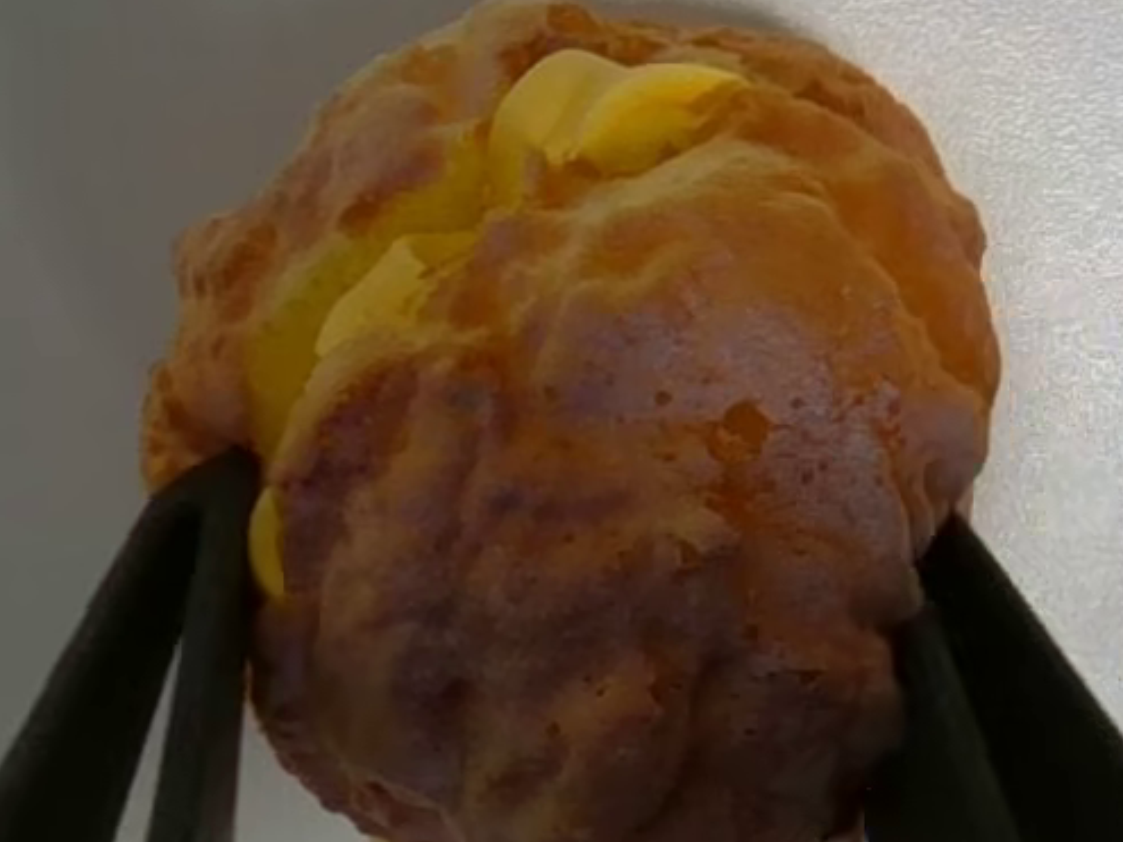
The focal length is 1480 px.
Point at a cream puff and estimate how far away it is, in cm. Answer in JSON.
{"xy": [577, 489], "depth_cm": 9.7}
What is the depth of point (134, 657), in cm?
10.9
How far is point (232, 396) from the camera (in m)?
0.122
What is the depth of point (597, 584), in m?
0.096
